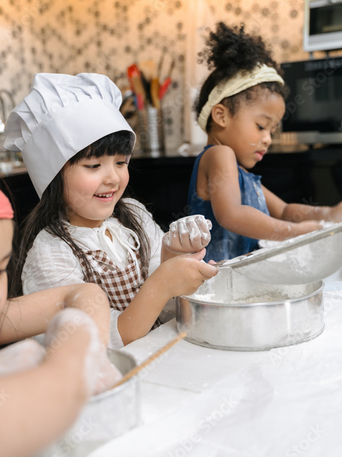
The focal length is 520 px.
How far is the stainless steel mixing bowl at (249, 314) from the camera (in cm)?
77.8
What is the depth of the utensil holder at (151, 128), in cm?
296.7
